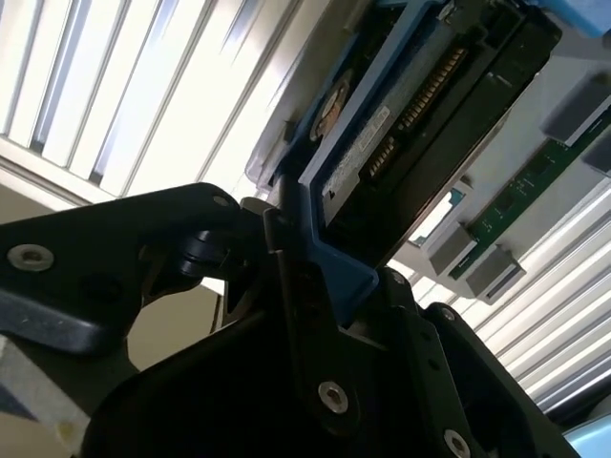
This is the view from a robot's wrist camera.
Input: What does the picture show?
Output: A black robotic gripper is close to a blue-framed electronic part, with a green circuit board and grey blocks nearby.
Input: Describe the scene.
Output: A black gripper with metal screws fills the lower part of the view, close to a blue-framed part with a dark, slim component and gold-coloured contacts. To the right, a green circuit board sits among grey blocks on a pale surface. Bright, ribbed metallic-looking panels fill much of the background.
Input: Quick check: how far is the point @ (x=419, y=142) from point (x=496, y=145)? Roughly is fine.
Output: About 0.15 metres apart.
Input: does the camera sit more than 0.07 metres from point (x=475, y=82)
Output: Yes.
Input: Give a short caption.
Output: Black gripper beside a blue-framed electronic part
Input: What's farther from the viewpoint: the point @ (x=419, y=142) or point (x=136, y=253)?
Output: It would be the point @ (x=419, y=142).
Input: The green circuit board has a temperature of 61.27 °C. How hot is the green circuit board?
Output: 61.27 °C
